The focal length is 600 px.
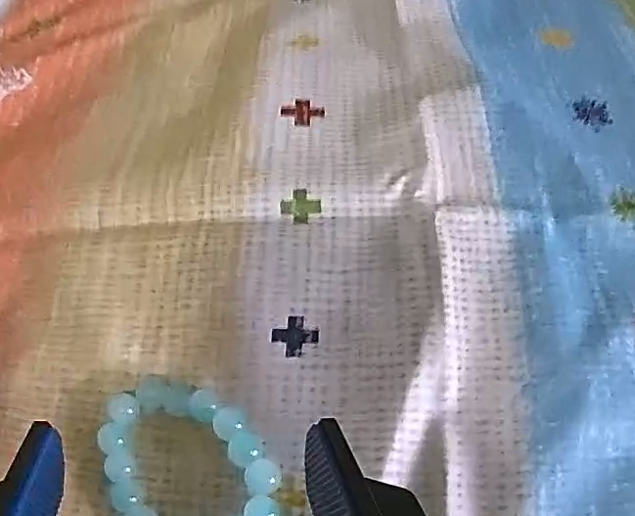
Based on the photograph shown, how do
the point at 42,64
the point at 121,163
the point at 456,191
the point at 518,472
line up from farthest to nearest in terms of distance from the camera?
the point at 42,64 > the point at 121,163 > the point at 456,191 > the point at 518,472

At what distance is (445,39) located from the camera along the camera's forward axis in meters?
0.304

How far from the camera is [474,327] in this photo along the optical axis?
0.212 m

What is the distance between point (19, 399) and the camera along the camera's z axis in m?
0.209

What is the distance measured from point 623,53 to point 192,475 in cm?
30.8

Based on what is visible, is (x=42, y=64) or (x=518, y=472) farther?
(x=42, y=64)

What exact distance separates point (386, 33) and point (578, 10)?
12.8 cm

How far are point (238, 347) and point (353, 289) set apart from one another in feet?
0.156

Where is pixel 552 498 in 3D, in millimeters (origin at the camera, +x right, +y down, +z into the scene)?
(80, 76, 176)

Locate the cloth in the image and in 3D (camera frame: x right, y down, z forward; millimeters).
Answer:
(587, 240), at (111, -8, 229)

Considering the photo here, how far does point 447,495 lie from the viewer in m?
0.179

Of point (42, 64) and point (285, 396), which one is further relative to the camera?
point (42, 64)

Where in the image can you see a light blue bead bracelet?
(185, 482)

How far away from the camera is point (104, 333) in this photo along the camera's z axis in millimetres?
224

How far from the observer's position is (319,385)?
0.204 m

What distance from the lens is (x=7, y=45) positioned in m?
0.367

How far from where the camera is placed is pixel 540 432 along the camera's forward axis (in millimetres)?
189

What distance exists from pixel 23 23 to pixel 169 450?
1.129ft

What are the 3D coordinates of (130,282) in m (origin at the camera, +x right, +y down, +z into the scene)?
(-0.076, 0.010, 0.237)
